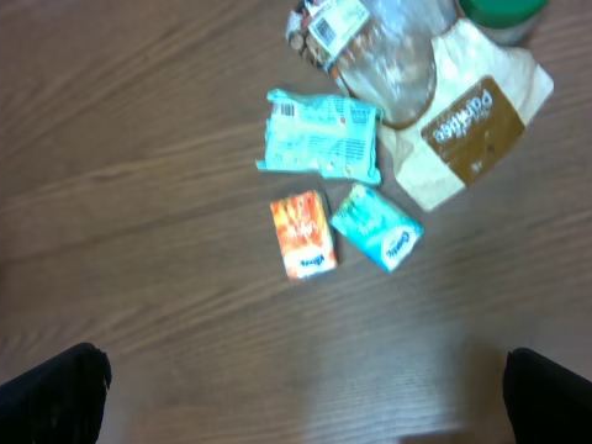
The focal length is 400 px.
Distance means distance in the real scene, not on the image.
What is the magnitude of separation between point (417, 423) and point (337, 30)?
0.38 meters

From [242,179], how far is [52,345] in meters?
0.33

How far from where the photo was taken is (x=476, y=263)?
360 millimetres

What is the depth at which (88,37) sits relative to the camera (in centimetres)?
45.5

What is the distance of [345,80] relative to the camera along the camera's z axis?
365 millimetres

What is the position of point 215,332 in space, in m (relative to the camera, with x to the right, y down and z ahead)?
(-0.087, 0.120, 0.439)

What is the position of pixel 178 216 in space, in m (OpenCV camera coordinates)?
(-0.128, -0.006, 0.441)

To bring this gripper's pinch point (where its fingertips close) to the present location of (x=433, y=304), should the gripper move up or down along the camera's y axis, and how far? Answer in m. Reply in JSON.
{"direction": "down", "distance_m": 0.043}

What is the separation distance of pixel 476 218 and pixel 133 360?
1.328ft

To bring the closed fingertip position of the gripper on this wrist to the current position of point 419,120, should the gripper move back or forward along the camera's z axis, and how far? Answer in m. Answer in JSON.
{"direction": "forward", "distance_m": 0.233}

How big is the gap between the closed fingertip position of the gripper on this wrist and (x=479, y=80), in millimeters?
289

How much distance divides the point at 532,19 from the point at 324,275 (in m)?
0.28

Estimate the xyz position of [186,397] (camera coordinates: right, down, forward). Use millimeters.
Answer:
(-122, 198, 454)

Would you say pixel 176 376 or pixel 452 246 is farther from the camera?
pixel 176 376

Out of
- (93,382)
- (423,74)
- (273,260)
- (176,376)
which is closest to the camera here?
(93,382)

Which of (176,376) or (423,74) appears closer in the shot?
(423,74)

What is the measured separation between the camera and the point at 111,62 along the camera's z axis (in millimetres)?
450

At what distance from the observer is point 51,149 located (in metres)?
0.48

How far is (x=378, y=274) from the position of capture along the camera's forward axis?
386 millimetres

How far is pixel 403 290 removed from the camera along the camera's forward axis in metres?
0.38

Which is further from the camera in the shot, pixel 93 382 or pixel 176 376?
pixel 176 376

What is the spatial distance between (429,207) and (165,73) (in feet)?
1.01

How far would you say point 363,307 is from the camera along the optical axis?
39.2 centimetres

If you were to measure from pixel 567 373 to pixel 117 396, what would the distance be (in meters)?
0.52

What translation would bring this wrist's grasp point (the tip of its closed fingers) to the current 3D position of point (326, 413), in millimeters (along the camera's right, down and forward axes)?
(27, 163, 316)

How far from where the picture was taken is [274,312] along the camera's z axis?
0.42m

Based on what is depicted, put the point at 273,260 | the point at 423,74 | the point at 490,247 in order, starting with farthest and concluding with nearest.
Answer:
the point at 273,260 → the point at 490,247 → the point at 423,74
